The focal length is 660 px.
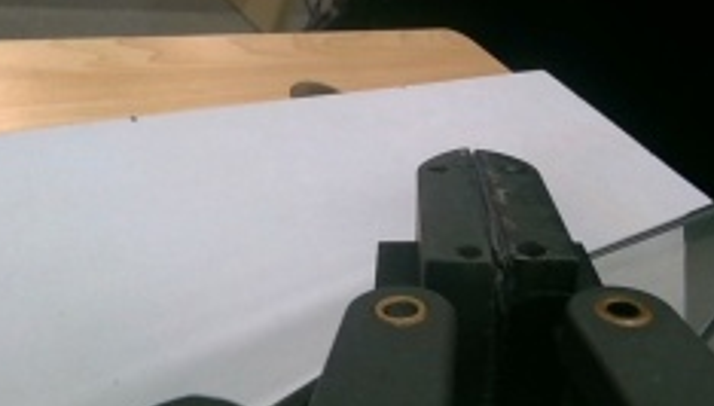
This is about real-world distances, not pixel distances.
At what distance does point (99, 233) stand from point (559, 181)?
0.29 m

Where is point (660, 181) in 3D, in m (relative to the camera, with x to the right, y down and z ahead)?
(0.236, -0.017, 0.497)

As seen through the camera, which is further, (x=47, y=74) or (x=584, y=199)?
(x=584, y=199)

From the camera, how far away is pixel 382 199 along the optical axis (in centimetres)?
34.9

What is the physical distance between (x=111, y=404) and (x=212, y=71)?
25.9cm

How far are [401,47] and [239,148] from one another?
26.2cm

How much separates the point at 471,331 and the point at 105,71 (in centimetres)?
35.0

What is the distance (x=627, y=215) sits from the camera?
0.44 m

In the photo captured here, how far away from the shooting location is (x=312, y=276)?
286 millimetres

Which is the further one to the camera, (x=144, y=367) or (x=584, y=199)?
(x=584, y=199)

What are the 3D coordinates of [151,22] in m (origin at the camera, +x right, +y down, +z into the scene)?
(-0.532, -0.470, 1.751)

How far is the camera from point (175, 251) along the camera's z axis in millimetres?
270

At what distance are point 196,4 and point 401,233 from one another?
1.75 m

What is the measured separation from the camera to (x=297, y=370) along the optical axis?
9.71 inches

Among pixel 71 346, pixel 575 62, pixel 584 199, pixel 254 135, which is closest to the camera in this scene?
pixel 71 346

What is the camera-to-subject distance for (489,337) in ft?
0.27

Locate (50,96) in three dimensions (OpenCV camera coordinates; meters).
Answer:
(-0.157, -0.055, 0.349)

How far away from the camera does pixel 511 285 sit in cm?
8.3

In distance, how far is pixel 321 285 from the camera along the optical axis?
28.5 centimetres

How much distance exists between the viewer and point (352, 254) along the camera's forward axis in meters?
0.31

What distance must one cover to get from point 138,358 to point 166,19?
1713 millimetres

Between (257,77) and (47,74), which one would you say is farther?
(257,77)

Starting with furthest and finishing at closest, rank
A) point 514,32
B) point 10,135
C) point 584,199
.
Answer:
1. point 514,32
2. point 584,199
3. point 10,135
